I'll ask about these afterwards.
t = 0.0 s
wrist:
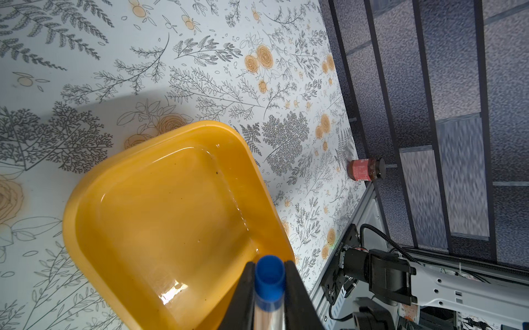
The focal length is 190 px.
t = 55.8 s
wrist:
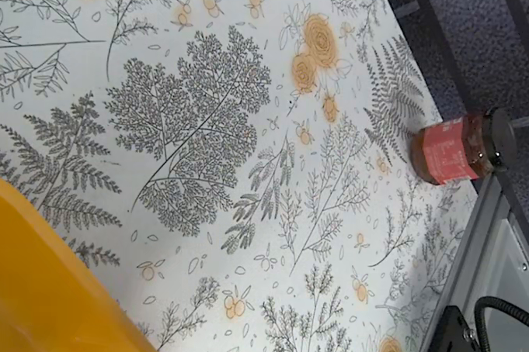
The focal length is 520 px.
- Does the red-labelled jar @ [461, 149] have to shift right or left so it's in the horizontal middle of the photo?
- left
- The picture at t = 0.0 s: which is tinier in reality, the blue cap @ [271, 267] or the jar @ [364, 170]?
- the blue cap
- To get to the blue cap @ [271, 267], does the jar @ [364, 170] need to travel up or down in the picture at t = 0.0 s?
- down
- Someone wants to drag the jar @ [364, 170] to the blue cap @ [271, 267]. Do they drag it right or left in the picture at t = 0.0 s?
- left
